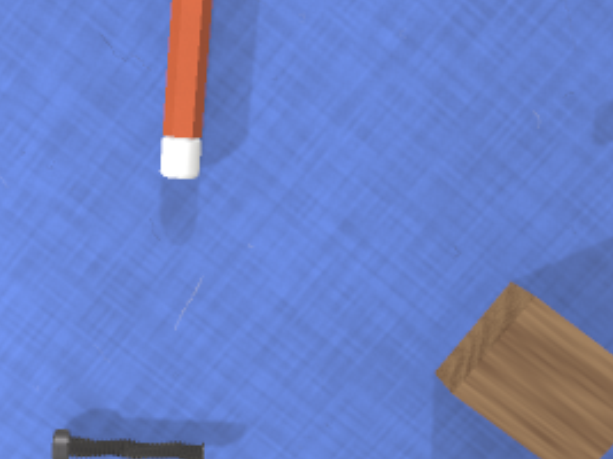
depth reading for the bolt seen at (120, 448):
24.3cm
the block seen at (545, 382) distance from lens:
24.3cm
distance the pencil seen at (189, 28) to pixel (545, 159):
10.0cm
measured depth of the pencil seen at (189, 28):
22.5cm
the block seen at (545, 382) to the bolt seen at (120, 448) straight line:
11.4cm
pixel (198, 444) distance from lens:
24.8cm
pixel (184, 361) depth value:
24.8cm
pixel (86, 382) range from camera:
24.5cm
